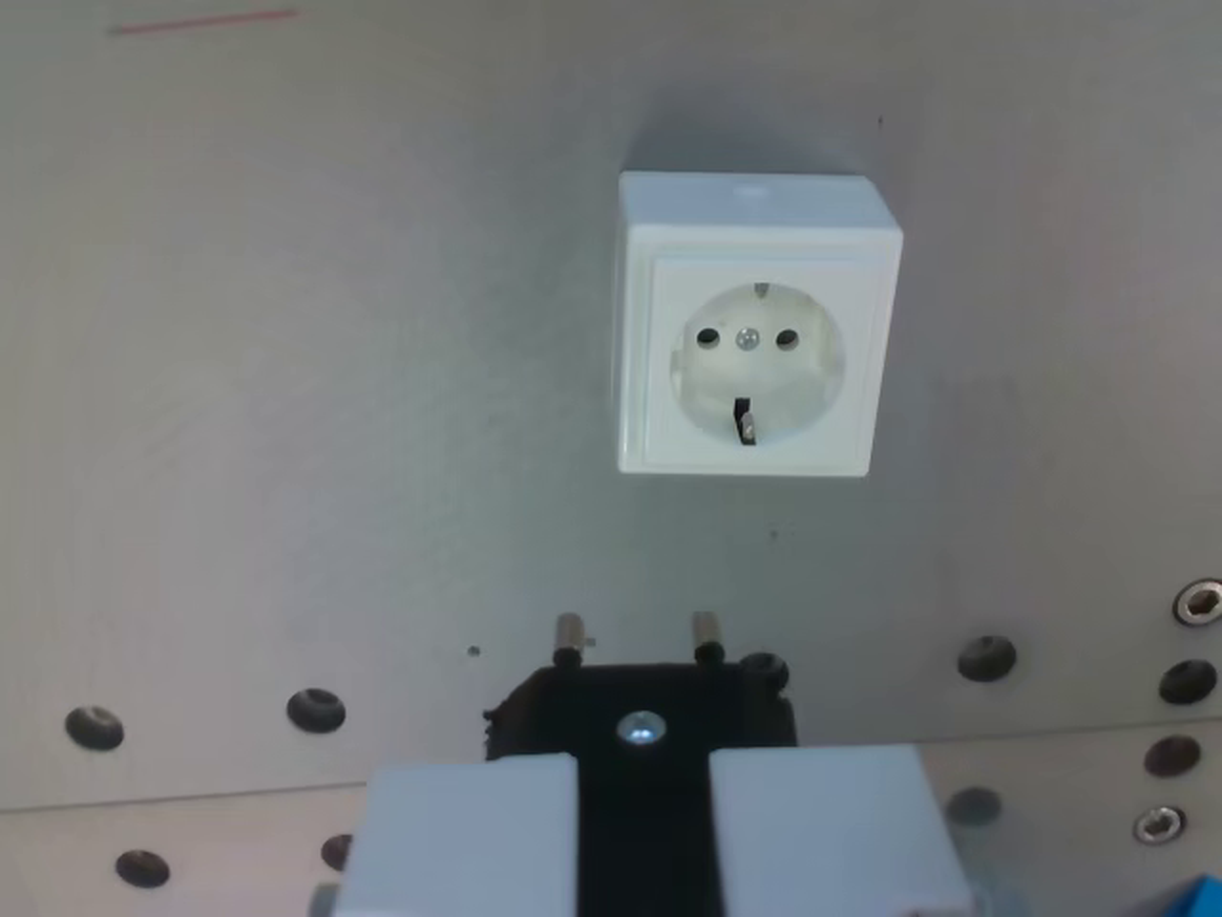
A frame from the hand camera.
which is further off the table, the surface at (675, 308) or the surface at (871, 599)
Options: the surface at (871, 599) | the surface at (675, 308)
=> the surface at (675, 308)
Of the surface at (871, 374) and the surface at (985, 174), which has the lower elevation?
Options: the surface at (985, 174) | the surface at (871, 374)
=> the surface at (985, 174)
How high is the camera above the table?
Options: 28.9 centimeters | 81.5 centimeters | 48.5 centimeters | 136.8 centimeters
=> 28.9 centimeters
